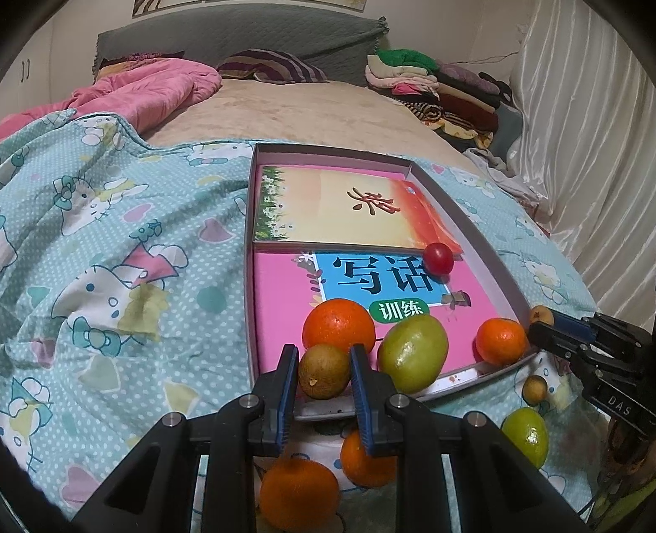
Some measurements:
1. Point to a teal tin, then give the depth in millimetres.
Teal tin not found
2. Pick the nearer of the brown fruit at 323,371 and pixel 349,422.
brown fruit at 323,371
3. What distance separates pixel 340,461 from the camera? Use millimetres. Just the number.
106
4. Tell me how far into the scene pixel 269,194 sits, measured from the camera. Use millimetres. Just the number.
243
